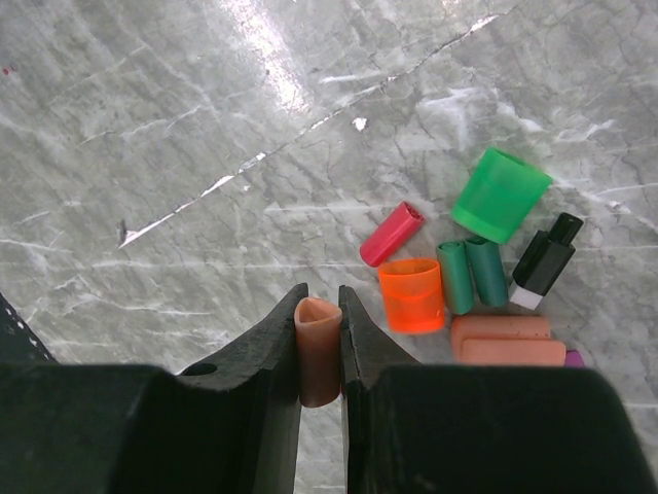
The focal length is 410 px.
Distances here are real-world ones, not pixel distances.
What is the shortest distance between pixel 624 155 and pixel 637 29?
42 mm

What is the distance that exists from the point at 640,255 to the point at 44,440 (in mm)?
195

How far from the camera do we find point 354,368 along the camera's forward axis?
7.6 centimetres

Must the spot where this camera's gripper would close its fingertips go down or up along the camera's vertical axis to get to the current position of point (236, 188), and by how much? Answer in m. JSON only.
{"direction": "up", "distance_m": 0.045}

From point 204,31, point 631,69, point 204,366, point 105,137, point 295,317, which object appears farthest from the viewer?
point 105,137

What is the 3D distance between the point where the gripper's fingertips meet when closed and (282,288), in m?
0.061

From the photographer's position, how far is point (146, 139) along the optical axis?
0.192 meters

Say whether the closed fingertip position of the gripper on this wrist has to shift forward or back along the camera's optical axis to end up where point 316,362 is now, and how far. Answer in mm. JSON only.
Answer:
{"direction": "back", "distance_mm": 39}

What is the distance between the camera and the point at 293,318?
0.358 ft

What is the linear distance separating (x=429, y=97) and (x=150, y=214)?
147mm

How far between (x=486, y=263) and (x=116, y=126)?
0.182 meters

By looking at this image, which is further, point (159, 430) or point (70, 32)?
point (70, 32)

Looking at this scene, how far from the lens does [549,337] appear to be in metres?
0.168

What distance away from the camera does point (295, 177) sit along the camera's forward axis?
182 millimetres

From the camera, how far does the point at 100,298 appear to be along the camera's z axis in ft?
0.781

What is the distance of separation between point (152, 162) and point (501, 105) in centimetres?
15.8

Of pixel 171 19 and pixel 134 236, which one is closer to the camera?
pixel 171 19

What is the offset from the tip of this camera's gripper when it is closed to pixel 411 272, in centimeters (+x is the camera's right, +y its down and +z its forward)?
(3.9, -0.6, 3.1)

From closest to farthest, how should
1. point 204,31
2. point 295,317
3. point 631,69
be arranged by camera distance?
point 295,317 → point 631,69 → point 204,31

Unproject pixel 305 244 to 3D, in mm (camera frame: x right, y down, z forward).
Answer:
(-15, 0, 193)

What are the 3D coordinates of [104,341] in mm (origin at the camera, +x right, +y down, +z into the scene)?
(-145, 60, 251)

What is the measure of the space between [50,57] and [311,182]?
136 millimetres

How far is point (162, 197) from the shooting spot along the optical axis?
202 mm

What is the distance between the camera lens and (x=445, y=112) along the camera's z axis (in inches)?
6.22

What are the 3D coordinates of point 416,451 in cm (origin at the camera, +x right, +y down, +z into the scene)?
(0.6, 1.5, 3.0)

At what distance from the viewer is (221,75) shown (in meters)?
0.172

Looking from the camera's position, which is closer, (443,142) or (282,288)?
(443,142)
